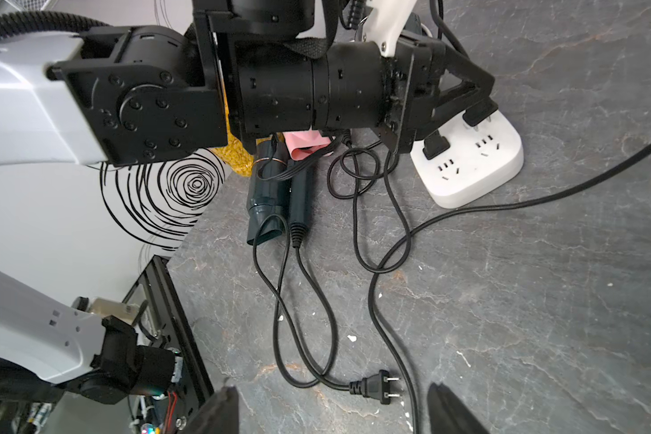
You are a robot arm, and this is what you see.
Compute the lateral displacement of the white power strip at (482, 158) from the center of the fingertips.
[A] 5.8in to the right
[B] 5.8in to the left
A
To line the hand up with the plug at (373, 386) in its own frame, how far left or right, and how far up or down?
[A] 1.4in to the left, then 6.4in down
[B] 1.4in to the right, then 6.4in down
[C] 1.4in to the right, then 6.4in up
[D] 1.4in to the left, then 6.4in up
B
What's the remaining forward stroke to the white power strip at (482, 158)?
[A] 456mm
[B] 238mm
B
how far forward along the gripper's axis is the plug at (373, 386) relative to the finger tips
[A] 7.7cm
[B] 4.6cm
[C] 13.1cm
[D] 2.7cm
C
